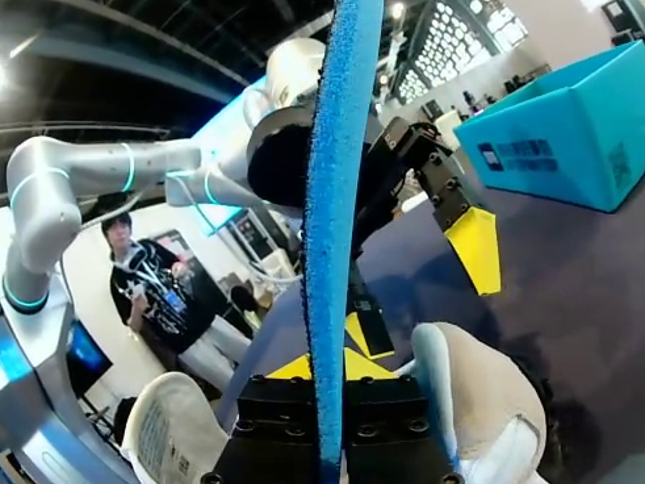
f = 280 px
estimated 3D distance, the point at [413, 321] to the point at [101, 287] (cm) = 315.2
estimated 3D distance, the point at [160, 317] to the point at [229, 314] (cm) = 152.2
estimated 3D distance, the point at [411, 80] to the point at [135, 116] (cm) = 668.5
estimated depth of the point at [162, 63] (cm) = 329.2
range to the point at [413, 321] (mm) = 305
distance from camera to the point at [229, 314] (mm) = 2865
